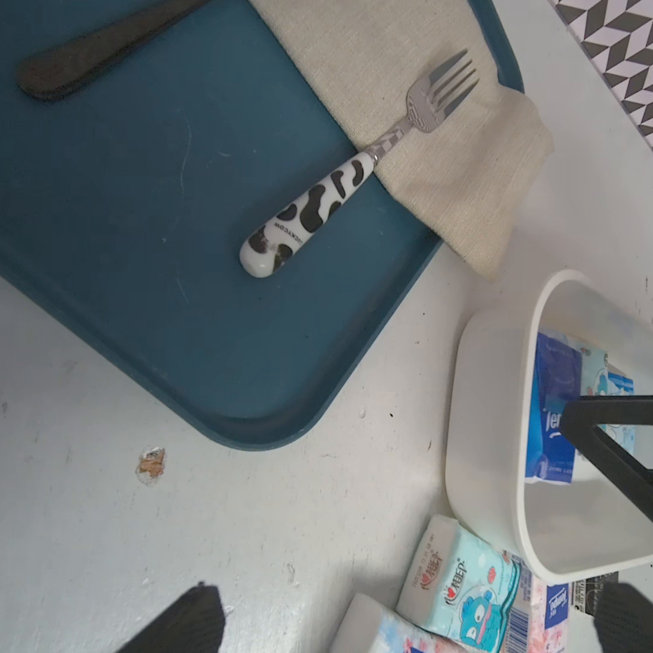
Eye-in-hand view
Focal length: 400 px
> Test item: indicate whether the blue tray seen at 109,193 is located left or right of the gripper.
Left for the blue tray seen at 109,193.
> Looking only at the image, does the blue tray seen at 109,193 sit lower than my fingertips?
No.
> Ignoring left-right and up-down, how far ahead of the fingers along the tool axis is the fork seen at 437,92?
Looks like 21.3 centimeters.
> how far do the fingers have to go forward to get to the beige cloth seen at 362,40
Approx. 19.0 centimeters.
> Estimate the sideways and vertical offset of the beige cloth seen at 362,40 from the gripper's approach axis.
Shift 1.0 centimeters to the left and 13.4 centimeters up.
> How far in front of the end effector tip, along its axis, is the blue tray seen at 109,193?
About 9.4 centimeters, forward only.
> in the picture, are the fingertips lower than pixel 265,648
No.
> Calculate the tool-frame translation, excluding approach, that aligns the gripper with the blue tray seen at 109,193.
To line the gripper up with the blue tray seen at 109,193 in its own frame, it should move 10.0 centimeters to the left and 7.4 centimeters up.
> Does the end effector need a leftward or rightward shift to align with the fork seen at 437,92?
Going by the photo, right.
